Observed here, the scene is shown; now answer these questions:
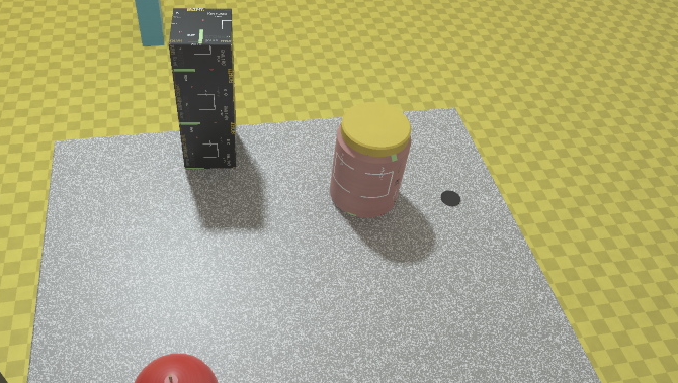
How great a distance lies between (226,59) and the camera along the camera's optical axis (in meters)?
0.654

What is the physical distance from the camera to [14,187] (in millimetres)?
1904

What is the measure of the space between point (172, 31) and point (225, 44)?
0.199 ft

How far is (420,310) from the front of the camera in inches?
26.36

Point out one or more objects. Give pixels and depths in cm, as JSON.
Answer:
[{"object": "coin", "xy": [450, 198], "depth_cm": 78.2}, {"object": "jar", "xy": [369, 159], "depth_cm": 67.1}, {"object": "box", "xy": [204, 86], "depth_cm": 67.8}]

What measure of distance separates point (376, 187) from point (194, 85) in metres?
0.236

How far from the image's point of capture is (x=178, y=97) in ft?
2.250

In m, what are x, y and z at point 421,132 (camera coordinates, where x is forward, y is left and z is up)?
(0.863, -0.116, 0.083)

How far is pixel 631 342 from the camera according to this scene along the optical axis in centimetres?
175.9

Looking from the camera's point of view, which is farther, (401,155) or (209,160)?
(209,160)

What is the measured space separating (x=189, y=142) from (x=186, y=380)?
319mm

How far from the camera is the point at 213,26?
0.660m

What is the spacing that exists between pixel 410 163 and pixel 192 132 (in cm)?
28.9

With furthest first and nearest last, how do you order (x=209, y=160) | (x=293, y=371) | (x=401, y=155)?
(x=209, y=160) > (x=401, y=155) > (x=293, y=371)

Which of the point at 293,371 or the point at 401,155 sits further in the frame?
the point at 401,155

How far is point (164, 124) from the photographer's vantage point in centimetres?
216.0

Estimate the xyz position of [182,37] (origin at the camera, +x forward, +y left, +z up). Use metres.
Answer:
(0.642, 0.167, 0.164)

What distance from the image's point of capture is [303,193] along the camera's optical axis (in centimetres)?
76.6
